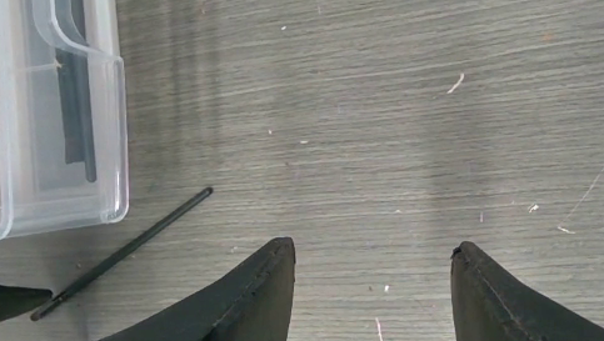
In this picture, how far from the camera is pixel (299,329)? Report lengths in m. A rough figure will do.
0.30 meters.

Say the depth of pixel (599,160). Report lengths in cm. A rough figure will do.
24 centimeters.

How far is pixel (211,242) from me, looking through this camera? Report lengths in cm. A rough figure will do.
33 centimeters.

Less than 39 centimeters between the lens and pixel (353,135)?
Yep.

